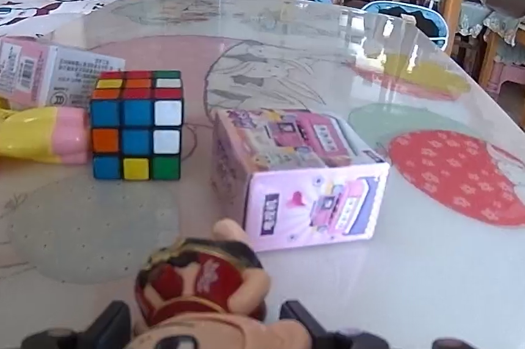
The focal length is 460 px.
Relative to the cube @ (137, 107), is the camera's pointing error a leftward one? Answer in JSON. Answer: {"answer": "no"}
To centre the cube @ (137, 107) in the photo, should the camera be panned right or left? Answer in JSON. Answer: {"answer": "left"}
